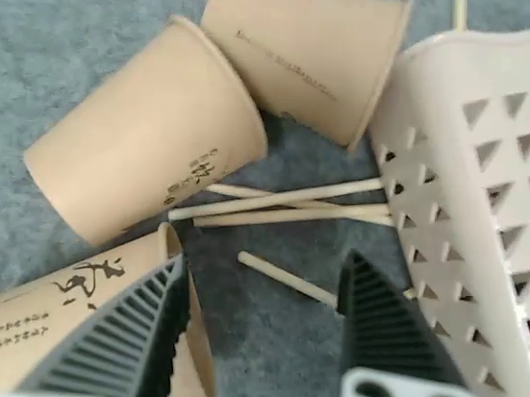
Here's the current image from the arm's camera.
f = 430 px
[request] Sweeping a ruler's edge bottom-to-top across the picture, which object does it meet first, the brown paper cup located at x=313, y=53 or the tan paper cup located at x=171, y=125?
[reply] The tan paper cup
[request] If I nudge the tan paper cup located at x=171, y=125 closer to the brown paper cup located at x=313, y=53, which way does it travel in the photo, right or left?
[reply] Right
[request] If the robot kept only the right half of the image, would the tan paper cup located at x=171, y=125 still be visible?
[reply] No
